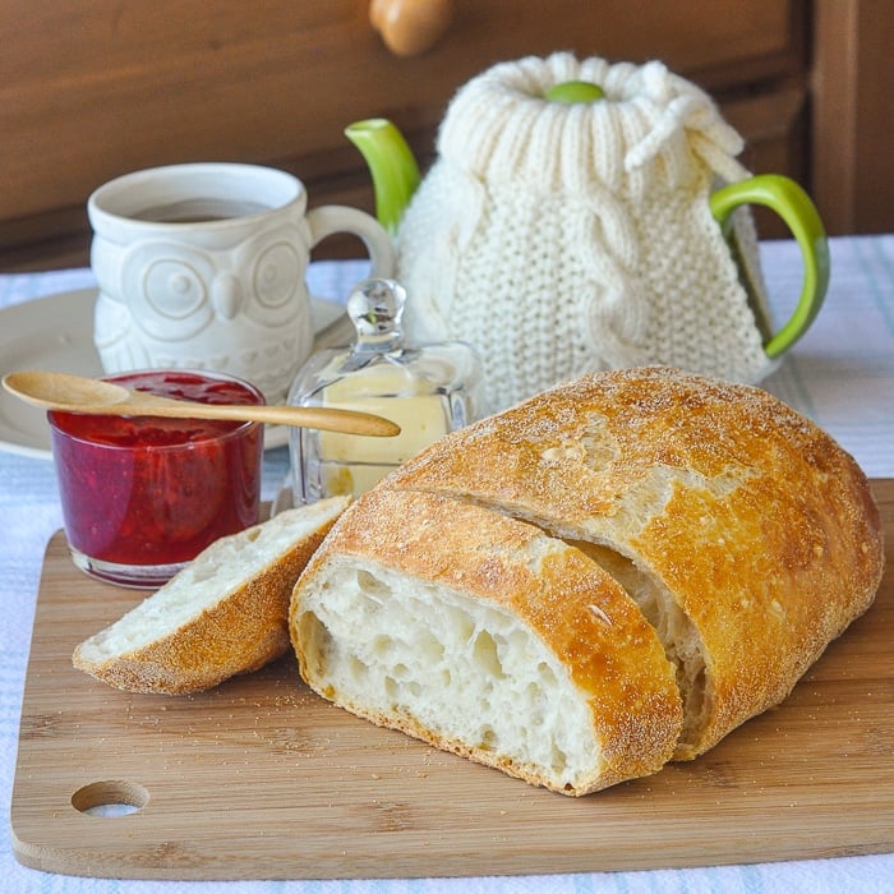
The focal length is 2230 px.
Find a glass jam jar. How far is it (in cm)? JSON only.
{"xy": [157, 479], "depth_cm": 85.8}
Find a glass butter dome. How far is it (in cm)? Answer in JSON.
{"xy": [378, 391], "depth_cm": 90.0}
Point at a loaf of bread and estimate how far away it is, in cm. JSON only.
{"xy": [591, 577], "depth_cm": 74.4}
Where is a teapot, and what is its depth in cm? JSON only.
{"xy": [590, 229], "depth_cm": 95.3}
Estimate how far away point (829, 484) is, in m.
0.825
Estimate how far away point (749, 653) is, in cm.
76.1
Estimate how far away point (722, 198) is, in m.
0.969
